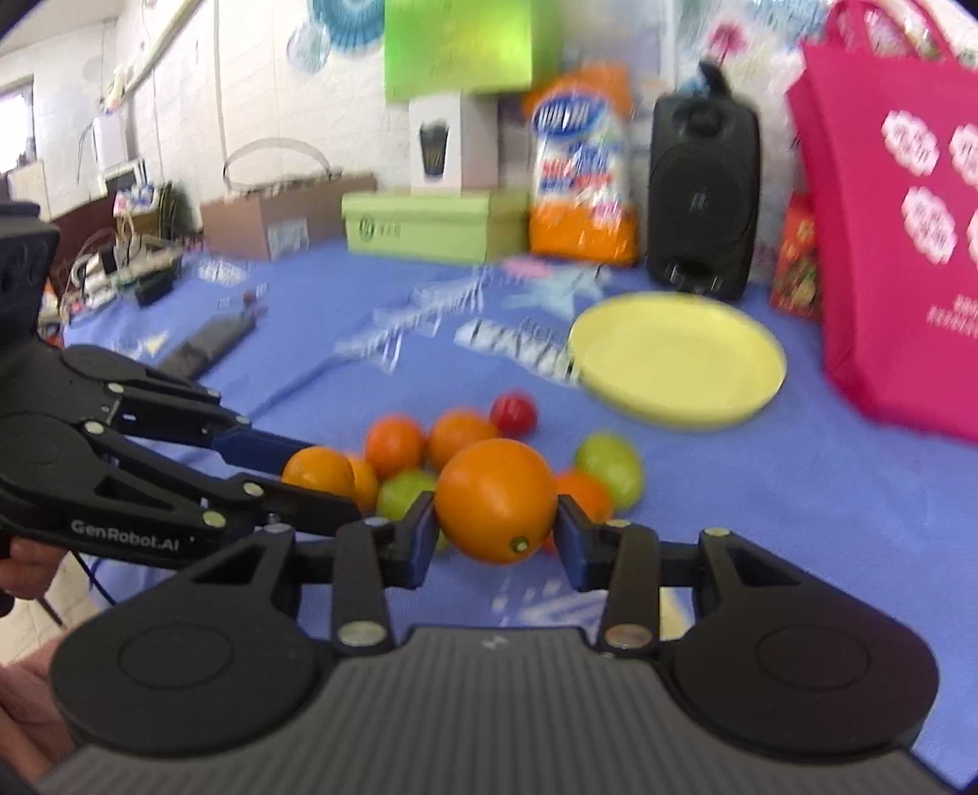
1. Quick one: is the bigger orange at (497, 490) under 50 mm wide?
Yes.
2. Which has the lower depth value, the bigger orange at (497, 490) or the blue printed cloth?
The bigger orange.
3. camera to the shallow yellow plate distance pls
350 mm.
